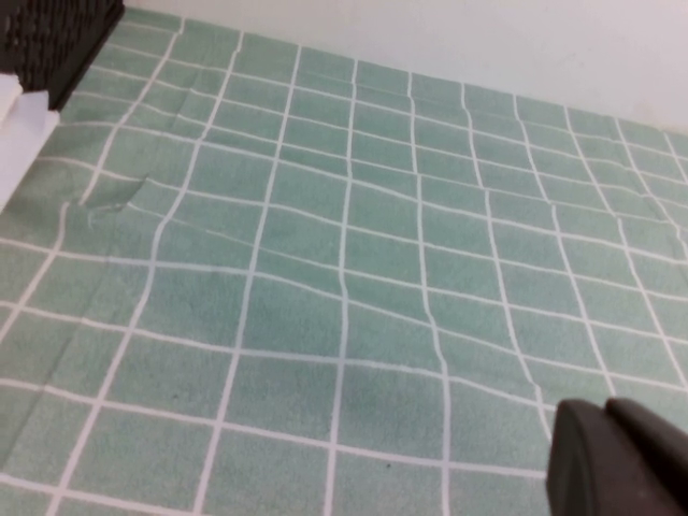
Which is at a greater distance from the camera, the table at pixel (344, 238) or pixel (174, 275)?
The table at pixel (344, 238) is further away.
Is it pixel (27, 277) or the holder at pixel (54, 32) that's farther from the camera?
The holder at pixel (54, 32) is farther.
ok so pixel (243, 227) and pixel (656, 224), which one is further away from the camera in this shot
The more distant is pixel (656, 224).
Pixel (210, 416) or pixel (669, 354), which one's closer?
It's pixel (210, 416).
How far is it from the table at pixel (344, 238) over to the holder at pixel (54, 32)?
Somewhere around 0.213 m.
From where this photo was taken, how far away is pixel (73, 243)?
The depth is 0.323 m.
